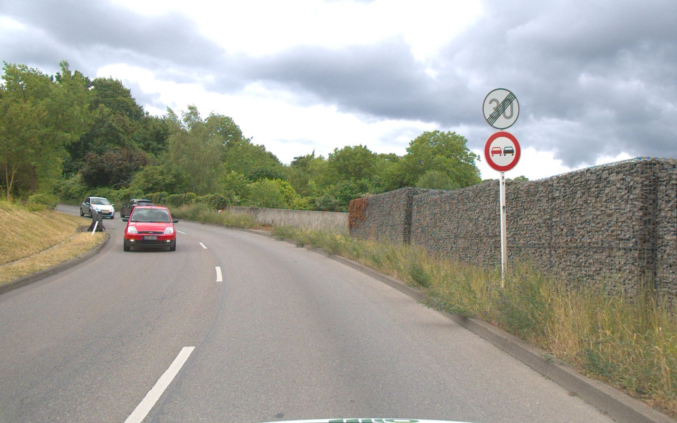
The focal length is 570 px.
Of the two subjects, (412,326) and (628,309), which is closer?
(628,309)

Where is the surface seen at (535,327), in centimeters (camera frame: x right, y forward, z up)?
(213, 634, -127)

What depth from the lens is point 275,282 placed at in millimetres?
11927

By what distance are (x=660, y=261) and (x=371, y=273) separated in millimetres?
7633

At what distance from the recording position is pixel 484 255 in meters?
11.1

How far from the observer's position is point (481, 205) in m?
11.5

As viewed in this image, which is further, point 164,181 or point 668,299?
point 164,181

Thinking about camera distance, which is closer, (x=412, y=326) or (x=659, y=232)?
(x=659, y=232)

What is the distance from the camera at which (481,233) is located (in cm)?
1132

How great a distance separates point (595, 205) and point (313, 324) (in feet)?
13.4

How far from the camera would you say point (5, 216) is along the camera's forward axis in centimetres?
1870

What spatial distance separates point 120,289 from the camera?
11.0m

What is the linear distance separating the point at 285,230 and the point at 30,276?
14.9 m

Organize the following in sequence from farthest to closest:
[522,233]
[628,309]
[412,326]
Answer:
[522,233], [412,326], [628,309]

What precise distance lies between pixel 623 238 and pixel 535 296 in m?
1.81

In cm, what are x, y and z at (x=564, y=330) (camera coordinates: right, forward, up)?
(223, 576, -118)

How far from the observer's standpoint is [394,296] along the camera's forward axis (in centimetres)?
1022

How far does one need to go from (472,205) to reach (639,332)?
6431 mm

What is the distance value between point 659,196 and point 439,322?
3.15 metres

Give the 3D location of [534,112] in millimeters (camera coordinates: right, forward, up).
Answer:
(2826, 8460, 1346)

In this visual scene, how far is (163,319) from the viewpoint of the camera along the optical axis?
8.10 metres

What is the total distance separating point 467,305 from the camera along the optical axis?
25.7 feet

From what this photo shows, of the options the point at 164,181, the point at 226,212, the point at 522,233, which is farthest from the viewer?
the point at 164,181
